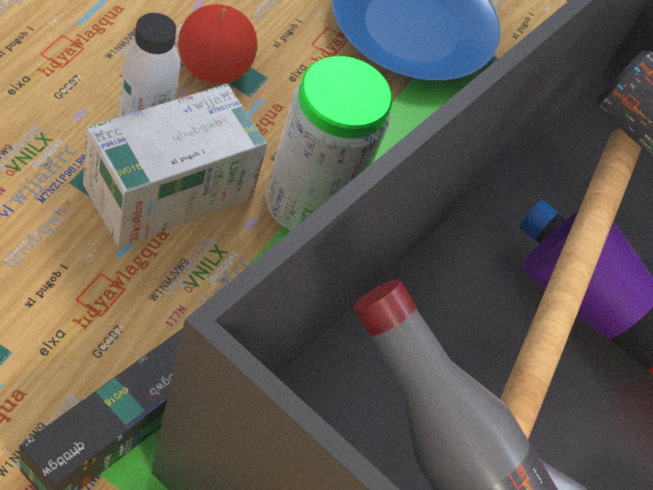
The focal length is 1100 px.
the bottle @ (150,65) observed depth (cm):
83.4
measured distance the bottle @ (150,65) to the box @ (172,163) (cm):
8.0
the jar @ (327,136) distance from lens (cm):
79.0
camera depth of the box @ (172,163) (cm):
81.7
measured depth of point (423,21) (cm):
105.5
